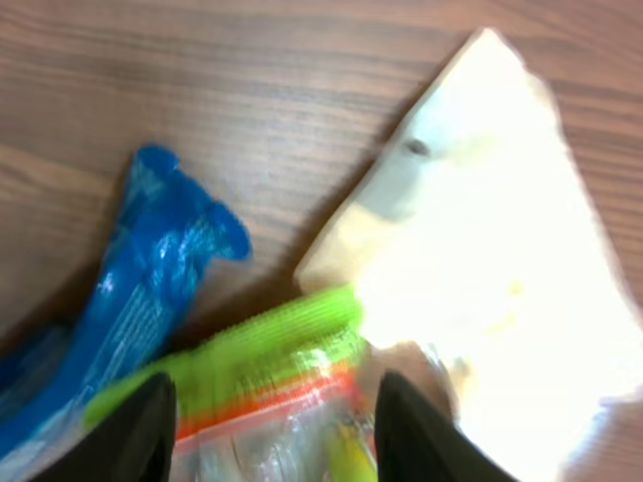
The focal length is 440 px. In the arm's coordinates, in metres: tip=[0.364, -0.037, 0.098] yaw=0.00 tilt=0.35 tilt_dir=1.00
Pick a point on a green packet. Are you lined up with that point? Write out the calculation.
Green packet: pixel (296, 346)
Going straight down, the gripper lands at: (222, 278)
Offset right in the image ≈ 0.024 m
Offset up in the image ≈ -0.017 m
Image right, in the arm's axes = (cos(yaw), sin(yaw)) = (cos(0.00), sin(0.00)) = (1.000, 0.000)
Image up, in the arm's axes = (-sin(yaw), cos(yaw)) = (0.000, 1.000)
Move = offset right × image right + offset up × image up = 0.024 × (1.000, 0.000) + (-0.017) × (0.000, 1.000) = (0.024, -0.017) m
Goal = tip + move = (0.364, -0.037) + (0.024, -0.017) = (0.388, -0.054) m
Length of the move = √(0.024² + (-0.017)²) = 0.029 m
Lined up (within 0.02 m)? 0.029 ≥ 0.02, so no
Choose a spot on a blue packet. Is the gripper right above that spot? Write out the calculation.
Blue packet: pixel (7, 426)
Going straight down, the gripper lands at: (222, 278)
Offset right in the image ≈ -0.080 m
Offset up in the image ≈ -0.042 m
Image right, in the arm's axes = (cos(yaw), sin(yaw)) = (cos(0.00), sin(0.00)) = (1.000, 0.000)
Image up, in the arm's axes = (-sin(yaw), cos(yaw)) = (0.000, 1.000)
Move = offset right × image right + offset up × image up = -0.080 × (1.000, 0.000) + (-0.042) × (0.000, 1.000) = (-0.080, -0.042) m
Goal = tip + move = (0.364, -0.037) + (-0.080, -0.042) = (0.284, -0.079) m
Length of the move = √((-0.080)² + (-0.042)²) = 0.090 m
Lined up (within 0.02 m)? 0.090 ≥ 0.02, so no
